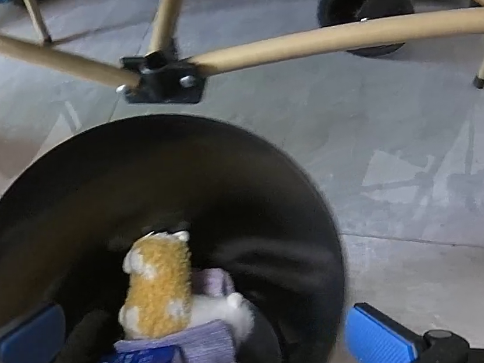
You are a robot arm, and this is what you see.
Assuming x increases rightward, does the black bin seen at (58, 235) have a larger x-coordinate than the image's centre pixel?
No
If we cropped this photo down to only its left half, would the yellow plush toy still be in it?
Yes
